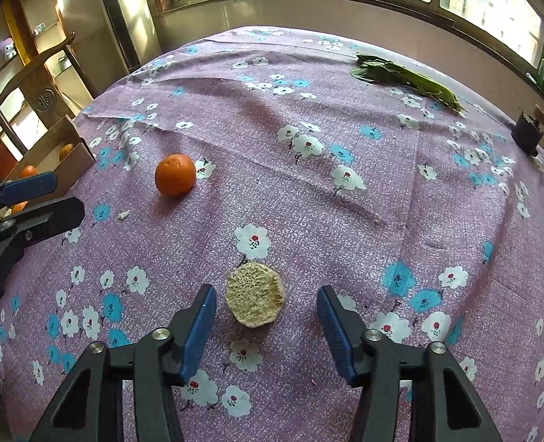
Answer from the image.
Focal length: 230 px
In the real scene, the tablecloth at x=344, y=233 and the green leafy vegetable at x=408, y=76 are separated by 29.1 centimeters, point to point.
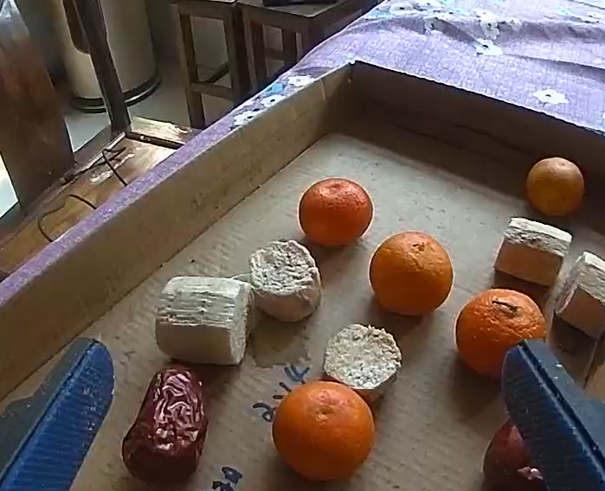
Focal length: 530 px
In the real scene, the point at x=486, y=17 and the point at x=100, y=226 are separated by 44.0 centimeters, point to point.
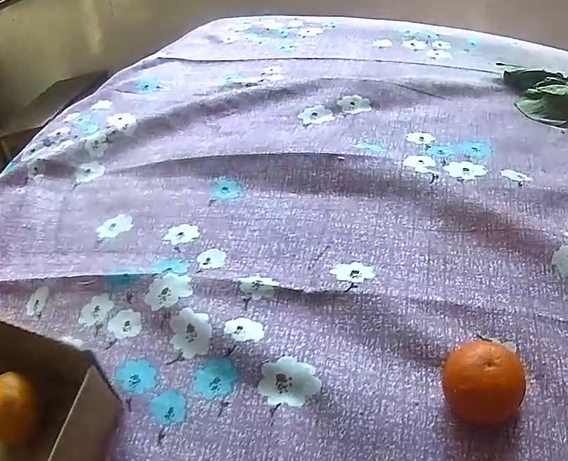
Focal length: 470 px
In the real scene, the point at x=485, y=174 and the point at x=213, y=91 are separated by 27.0 centimeters, point to point.
